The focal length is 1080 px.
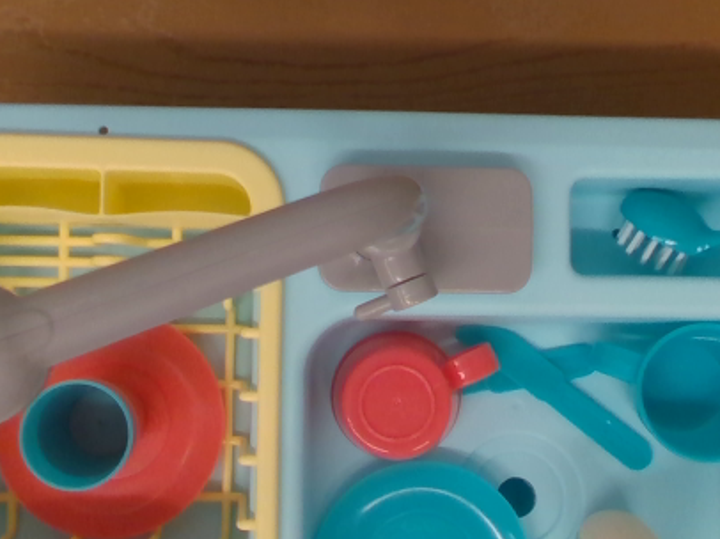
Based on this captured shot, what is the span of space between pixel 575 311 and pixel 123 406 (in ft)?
0.596

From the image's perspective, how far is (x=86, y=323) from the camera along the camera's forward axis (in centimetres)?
24.4

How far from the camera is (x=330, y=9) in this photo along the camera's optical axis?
1.763 feet

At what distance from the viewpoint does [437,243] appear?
41.6cm

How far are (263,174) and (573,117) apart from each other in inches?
5.02

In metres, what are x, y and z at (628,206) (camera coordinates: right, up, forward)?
(0.113, 0.027, 0.457)

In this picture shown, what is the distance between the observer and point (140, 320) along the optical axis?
9.88 inches

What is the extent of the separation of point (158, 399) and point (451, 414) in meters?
0.127

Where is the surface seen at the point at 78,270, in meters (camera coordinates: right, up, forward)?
(-0.121, 0.000, 0.468)

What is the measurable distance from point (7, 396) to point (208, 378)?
228mm

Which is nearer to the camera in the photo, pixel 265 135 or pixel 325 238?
pixel 325 238

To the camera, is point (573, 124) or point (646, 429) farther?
point (646, 429)

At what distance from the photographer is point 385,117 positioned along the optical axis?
1.425 feet

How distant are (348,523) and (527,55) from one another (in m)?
0.244

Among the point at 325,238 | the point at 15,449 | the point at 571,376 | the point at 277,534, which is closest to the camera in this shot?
the point at 325,238

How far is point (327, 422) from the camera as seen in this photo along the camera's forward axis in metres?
0.485

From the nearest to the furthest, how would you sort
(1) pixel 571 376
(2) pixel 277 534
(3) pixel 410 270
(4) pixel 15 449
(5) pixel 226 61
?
(3) pixel 410 270 → (2) pixel 277 534 → (4) pixel 15 449 → (1) pixel 571 376 → (5) pixel 226 61

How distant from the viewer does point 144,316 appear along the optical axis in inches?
9.86

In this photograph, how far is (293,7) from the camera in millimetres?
537

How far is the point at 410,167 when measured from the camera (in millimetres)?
417

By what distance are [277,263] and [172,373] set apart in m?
0.214

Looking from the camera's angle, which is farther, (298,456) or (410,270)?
(298,456)

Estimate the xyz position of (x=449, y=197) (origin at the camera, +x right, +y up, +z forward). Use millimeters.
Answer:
(35, 28, 417)
